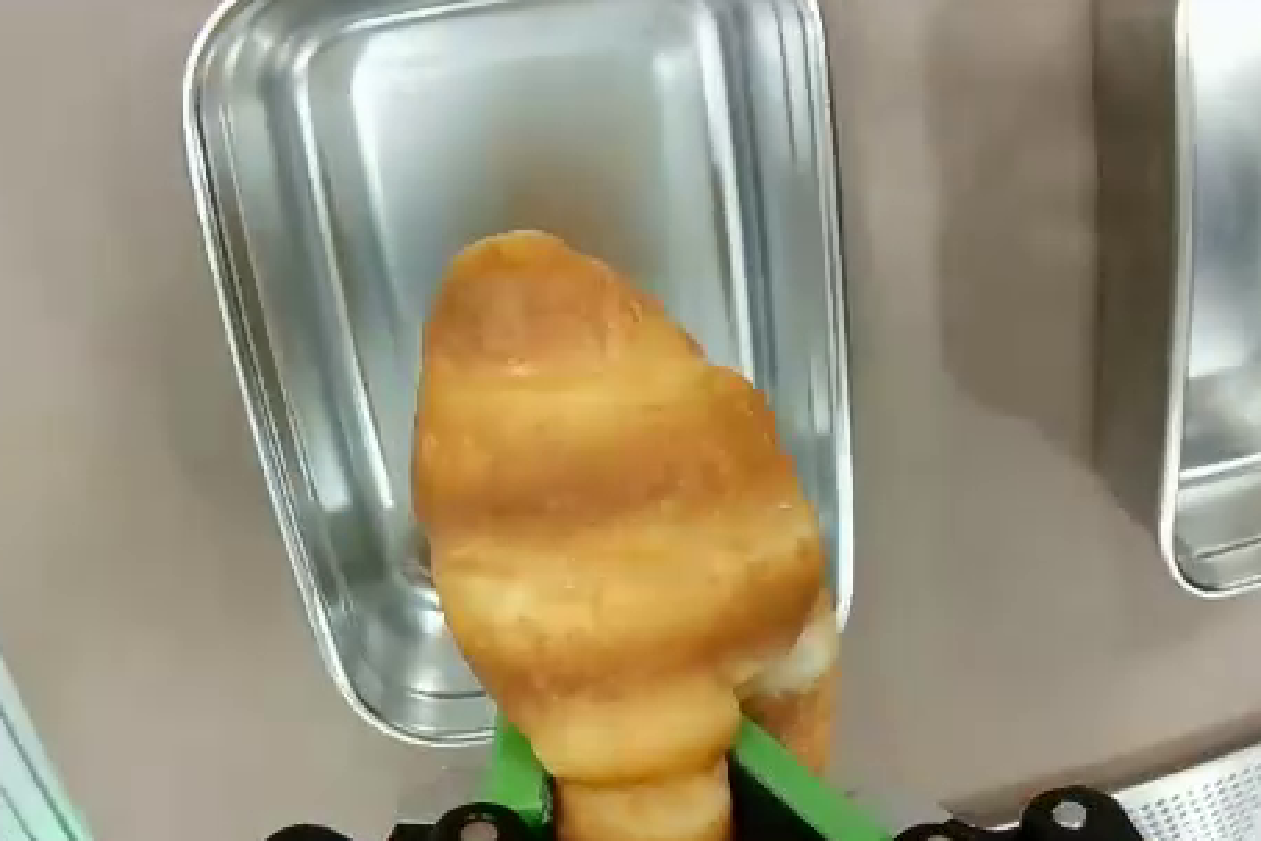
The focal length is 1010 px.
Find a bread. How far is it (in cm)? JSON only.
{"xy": [615, 514], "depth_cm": 11.0}
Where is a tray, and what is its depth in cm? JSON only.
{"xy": [593, 76], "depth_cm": 23.0}
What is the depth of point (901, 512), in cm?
29.3
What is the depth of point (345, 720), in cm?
30.3
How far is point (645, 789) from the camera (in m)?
0.11
